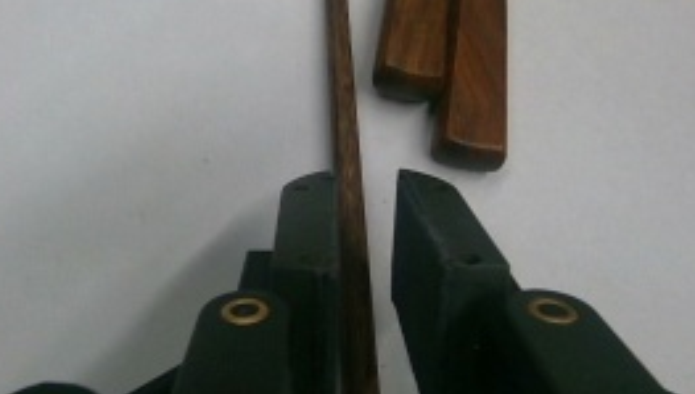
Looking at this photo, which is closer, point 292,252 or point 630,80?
point 292,252

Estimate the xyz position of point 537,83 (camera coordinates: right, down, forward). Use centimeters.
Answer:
(4.9, -3.0, 15.2)

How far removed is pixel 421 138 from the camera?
13.8 cm

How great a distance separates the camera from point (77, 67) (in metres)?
0.13

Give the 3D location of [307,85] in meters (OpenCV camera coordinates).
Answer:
(-0.010, -0.027, 0.139)

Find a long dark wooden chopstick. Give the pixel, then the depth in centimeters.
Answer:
[339, 64], 14.1 centimeters

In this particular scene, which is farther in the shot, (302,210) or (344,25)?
(344,25)

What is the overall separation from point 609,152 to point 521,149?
0.076 feet

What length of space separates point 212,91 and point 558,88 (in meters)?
0.09

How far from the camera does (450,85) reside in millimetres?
134

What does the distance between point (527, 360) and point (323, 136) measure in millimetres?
81

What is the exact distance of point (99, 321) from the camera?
4.22 inches

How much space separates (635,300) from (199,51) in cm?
11.5

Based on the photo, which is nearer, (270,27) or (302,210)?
(302,210)

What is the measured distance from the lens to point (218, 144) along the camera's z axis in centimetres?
12.8

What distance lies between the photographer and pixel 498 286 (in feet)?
0.25

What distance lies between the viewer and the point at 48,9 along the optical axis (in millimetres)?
136

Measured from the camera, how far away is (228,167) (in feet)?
0.41
